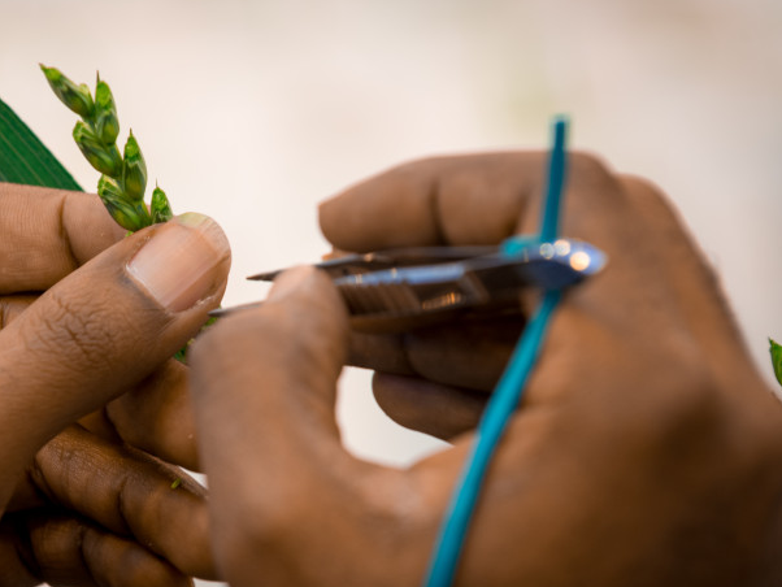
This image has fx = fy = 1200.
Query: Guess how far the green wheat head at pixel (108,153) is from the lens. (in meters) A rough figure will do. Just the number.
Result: 0.21
